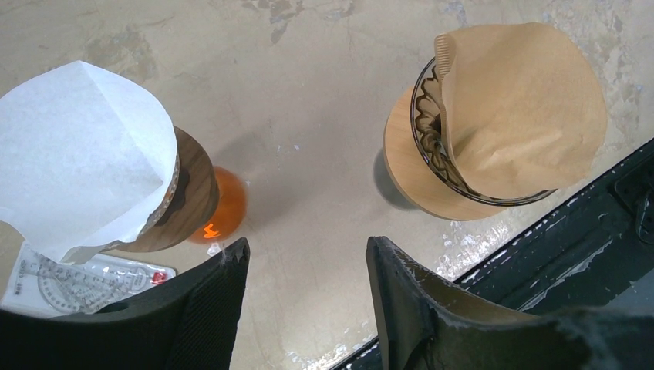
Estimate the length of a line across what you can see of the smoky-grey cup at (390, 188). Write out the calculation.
Real size ≈ 6.8 cm
Edges: (374, 160), (403, 210)
Size in the image = √((403 - 374)² + (210 - 160)²) = 58 px
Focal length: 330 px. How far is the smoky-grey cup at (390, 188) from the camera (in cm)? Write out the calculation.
Depth = focal length × real size / size in the image = 330 × 6.8 / 58 = 38.7 cm
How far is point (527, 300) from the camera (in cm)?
37.1
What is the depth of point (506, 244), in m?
0.387
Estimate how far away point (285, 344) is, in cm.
36.3
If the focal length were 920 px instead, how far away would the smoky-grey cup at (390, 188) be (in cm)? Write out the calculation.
Depth = focal length × real size / size in the image = 920 × 6.8 / 58 = 107.9 cm
